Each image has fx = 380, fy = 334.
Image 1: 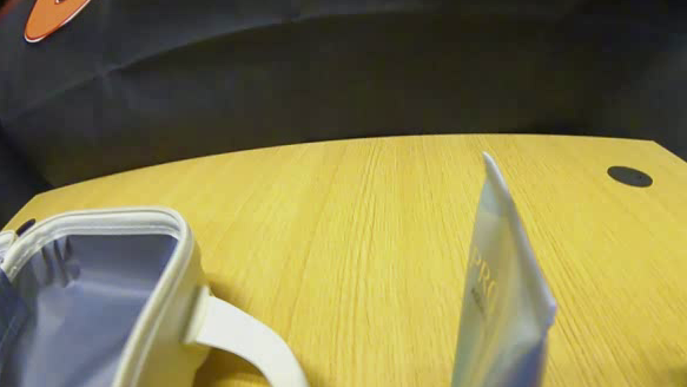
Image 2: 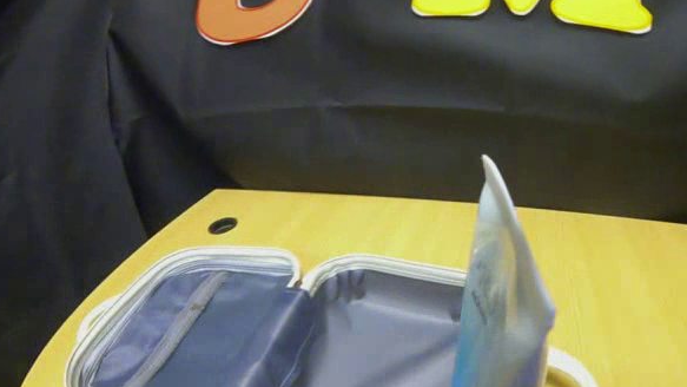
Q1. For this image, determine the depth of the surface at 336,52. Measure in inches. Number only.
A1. 22.1

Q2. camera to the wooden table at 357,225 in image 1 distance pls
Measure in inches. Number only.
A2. 11.4

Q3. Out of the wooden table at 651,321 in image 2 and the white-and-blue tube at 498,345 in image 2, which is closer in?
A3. white-and-blue tube

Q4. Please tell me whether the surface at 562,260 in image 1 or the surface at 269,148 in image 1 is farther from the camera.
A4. surface at 269,148 in image 1

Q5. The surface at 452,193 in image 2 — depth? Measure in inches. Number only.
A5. 23.0

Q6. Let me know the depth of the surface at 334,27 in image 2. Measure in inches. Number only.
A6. 21.4

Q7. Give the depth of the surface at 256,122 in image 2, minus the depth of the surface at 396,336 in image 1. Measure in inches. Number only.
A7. 19.3

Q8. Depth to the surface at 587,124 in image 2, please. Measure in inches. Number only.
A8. 17.3

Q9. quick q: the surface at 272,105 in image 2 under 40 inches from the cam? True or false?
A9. true

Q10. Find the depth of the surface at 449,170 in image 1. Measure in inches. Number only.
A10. 14.2

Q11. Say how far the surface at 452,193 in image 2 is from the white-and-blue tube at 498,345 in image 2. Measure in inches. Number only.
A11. 20.5

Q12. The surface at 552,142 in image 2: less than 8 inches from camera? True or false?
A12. false

